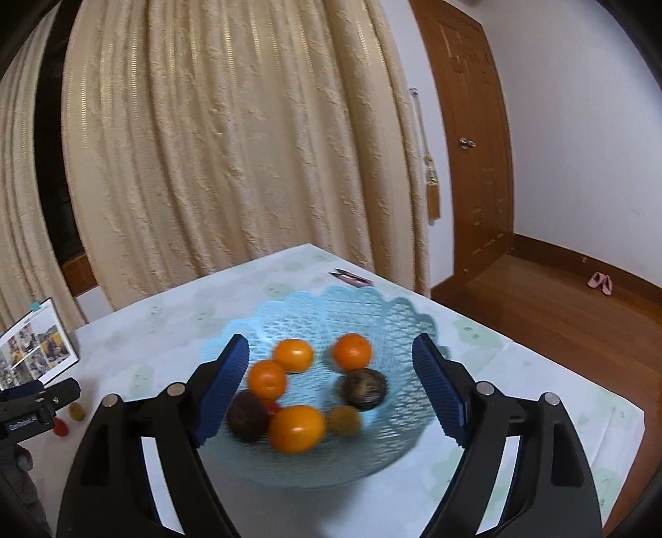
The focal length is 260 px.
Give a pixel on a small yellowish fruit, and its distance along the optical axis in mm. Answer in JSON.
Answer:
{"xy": [344, 419], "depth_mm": 164}

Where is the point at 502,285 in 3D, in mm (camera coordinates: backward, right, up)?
(-1525, 1257, -99)

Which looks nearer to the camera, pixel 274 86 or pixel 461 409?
pixel 461 409

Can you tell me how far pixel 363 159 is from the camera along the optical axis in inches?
33.03

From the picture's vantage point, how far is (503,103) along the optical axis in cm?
138.4

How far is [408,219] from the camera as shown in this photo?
0.926 m

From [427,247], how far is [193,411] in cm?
103.5

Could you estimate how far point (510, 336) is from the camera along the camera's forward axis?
1103mm

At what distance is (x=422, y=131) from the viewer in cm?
104.4

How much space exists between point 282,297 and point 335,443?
0.267 meters

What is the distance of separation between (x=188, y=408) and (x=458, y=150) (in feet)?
5.194

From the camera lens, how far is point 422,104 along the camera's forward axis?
1.003 m

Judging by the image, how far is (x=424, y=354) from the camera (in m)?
0.096

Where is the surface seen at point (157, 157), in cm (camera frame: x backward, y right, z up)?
(-57.4, -50.7, 33.7)

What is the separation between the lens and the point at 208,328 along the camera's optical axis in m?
0.354

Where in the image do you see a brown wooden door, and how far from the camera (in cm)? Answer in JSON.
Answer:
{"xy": [476, 157], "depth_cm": 132.1}

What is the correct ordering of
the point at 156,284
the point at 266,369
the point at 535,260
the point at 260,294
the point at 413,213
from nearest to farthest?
the point at 266,369
the point at 260,294
the point at 156,284
the point at 413,213
the point at 535,260

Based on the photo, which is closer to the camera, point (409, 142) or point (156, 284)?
point (156, 284)
